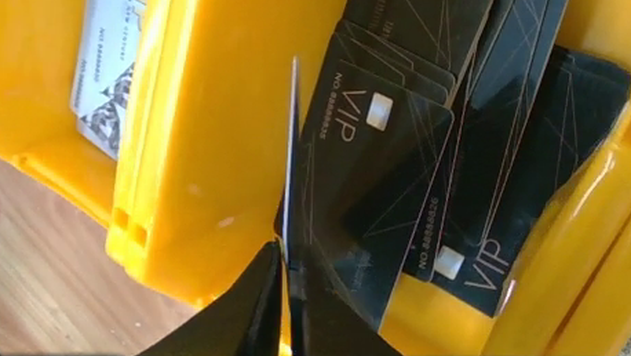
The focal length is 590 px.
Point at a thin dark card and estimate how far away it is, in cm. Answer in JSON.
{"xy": [583, 94], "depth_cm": 16.8}
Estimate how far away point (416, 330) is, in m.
0.22
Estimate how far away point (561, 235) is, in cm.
11.8
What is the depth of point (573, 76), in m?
0.17
